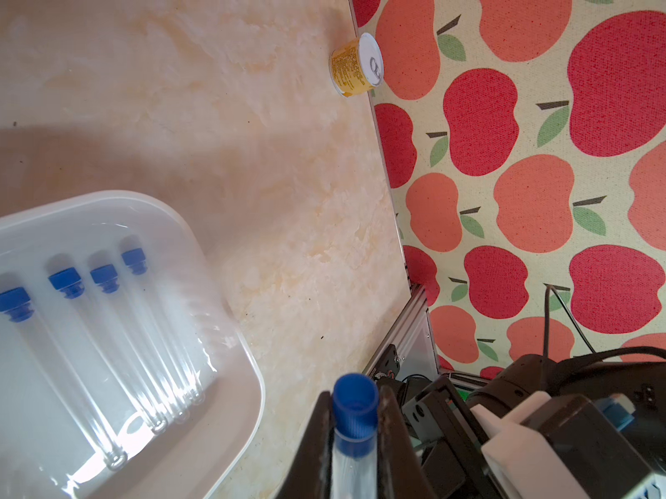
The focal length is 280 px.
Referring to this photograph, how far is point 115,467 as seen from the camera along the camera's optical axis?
0.837 ft

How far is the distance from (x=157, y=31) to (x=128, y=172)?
0.448 ft

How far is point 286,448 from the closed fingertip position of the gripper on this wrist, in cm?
37.9

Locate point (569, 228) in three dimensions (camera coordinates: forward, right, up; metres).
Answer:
(0.514, 0.459, 0.037)

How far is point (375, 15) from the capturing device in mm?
571

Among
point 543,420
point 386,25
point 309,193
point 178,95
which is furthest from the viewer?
point 386,25

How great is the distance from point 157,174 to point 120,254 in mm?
78

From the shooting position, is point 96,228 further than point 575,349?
No

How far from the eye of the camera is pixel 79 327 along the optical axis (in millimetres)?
236

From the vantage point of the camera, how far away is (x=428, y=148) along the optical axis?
61.5cm

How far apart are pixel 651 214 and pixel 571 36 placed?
30.4 centimetres

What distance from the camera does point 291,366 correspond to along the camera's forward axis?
408 millimetres

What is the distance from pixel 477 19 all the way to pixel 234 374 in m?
0.646

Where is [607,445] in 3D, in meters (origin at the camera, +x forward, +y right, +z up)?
(0.103, 0.106, -0.071)

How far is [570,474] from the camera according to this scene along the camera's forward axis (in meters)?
0.101

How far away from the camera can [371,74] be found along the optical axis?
46.0cm

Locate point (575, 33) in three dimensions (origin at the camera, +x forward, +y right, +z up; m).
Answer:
(0.410, 0.380, 0.316)

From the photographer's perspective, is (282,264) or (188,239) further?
(282,264)

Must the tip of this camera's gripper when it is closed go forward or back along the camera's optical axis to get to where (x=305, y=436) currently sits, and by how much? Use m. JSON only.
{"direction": "back", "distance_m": 0.020}

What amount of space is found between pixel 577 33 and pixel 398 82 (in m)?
0.304

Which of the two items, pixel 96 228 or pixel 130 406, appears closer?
pixel 96 228

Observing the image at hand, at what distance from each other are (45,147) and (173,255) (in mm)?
114

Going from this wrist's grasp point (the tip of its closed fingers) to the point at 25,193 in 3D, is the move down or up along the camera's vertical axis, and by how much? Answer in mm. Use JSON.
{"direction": "up", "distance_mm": 87}

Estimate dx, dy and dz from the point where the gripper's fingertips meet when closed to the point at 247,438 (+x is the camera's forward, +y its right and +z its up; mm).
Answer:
(183, -87, -122)

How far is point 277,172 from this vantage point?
390 millimetres

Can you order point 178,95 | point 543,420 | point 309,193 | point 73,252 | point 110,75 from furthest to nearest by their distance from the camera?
point 309,193 → point 178,95 → point 110,75 → point 73,252 → point 543,420

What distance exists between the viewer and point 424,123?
59.9cm
